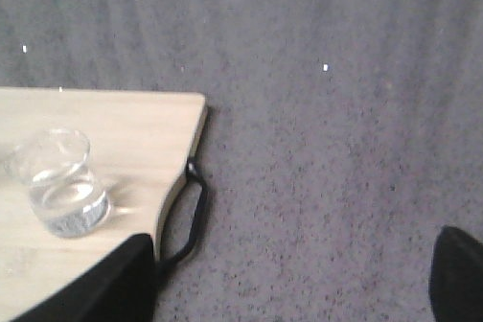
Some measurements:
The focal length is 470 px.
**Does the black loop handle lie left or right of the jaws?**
Left

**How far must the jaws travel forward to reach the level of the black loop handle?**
Approx. 19.2 centimeters

